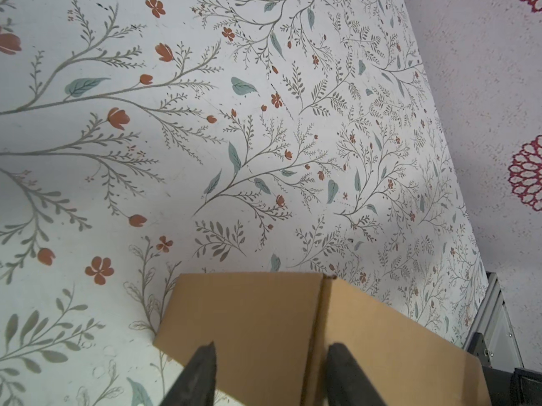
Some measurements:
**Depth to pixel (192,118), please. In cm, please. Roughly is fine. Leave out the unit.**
24

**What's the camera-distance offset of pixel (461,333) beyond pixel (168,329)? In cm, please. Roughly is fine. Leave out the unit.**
30

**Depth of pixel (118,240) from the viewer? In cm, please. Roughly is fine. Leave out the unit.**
20

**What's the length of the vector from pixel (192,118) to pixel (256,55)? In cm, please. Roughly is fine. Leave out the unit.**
11

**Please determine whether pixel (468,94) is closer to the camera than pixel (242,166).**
Nope

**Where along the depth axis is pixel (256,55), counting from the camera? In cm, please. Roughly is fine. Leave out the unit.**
30

